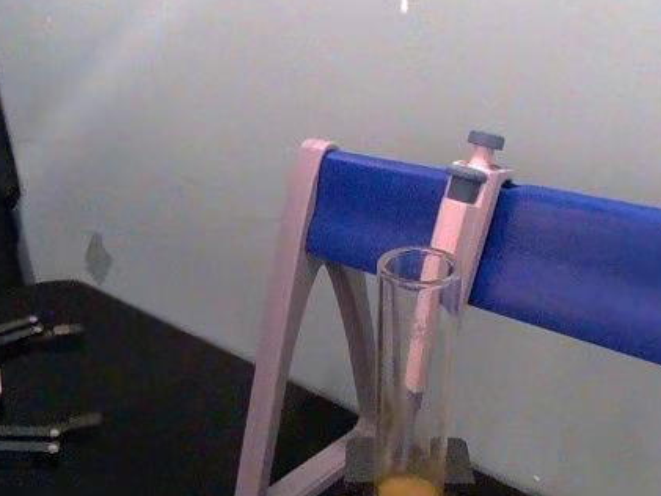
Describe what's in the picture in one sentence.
A pipette hangs on a blue and pale stand behind a clear cylinder with something orange-yellow at the bottom, with a black surface and a plain grey wall behind.
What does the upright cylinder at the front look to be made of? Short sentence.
It looks like clear glass or transparent plastic.
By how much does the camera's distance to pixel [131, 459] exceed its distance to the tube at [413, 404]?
15.5 in
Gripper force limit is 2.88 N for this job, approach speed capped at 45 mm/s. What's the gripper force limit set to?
2.88 N
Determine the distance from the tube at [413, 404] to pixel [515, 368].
14.5 in
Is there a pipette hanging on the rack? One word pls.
Yes
